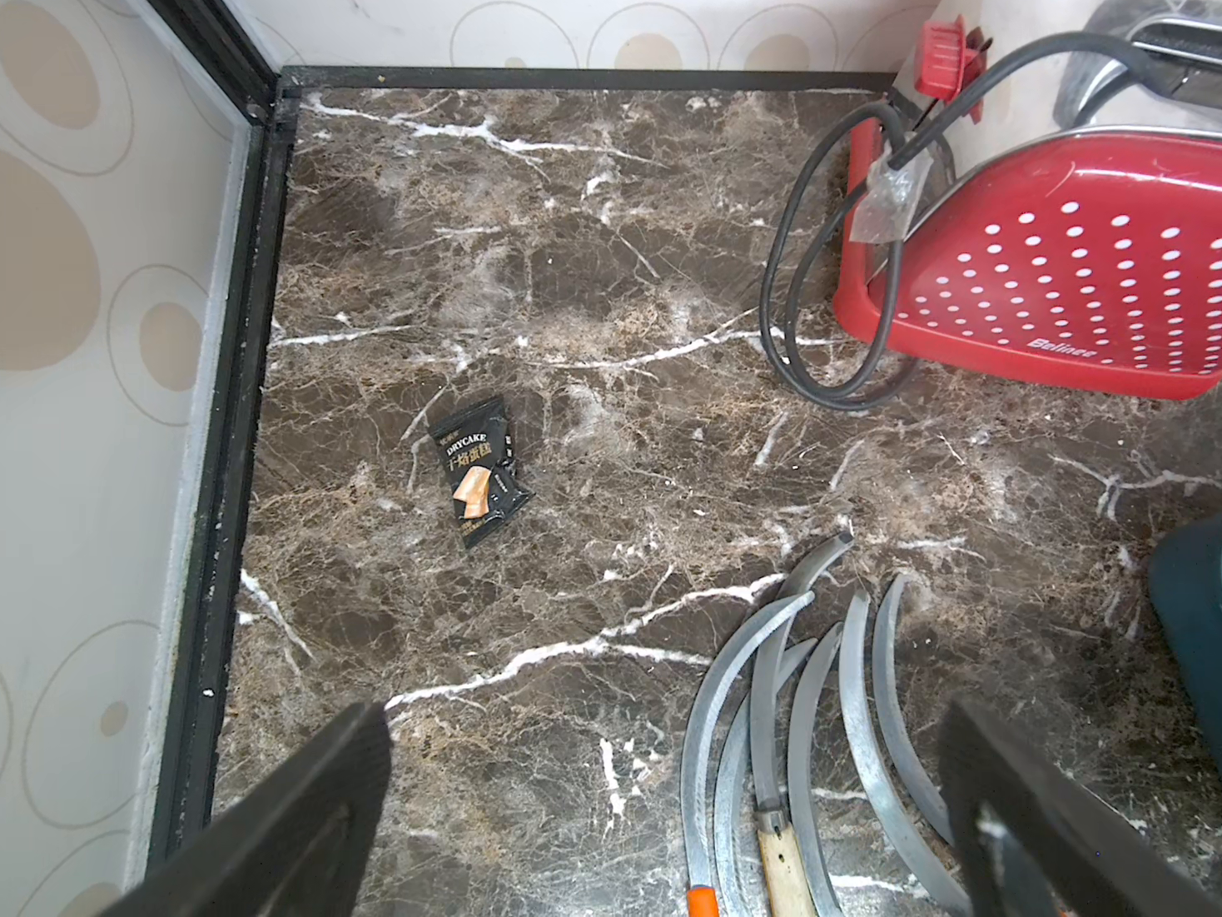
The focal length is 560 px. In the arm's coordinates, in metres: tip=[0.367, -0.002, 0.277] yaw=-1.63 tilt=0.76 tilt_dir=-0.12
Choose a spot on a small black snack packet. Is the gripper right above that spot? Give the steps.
Small black snack packet: pixel (474, 432)
Spot straight below the gripper: (639, 633)
Gap right in the image ≈ -0.107 m
Gap up in the image ≈ 0.114 m
Image right, in the arm's axes = (cos(yaw), sin(yaw)) = (cos(-1.63), sin(-1.63)) = (-0.059, -0.998)
Image up, in the arm's axes = (-sin(yaw), cos(yaw)) = (0.998, -0.059)
Move = gap right × image right + gap up × image up = -0.107 × (-0.059, -0.998) + 0.114 × (0.998, -0.059) = (0.120, 0.100) m
Goal = tip + move = (0.367, -0.002) + (0.120, 0.100) = (0.487, 0.098) m
Length of the move = √(0.120² + 0.100²) = 0.156 m
Lined up (within 0.02 m)? 0.156 ≥ 0.02, so no
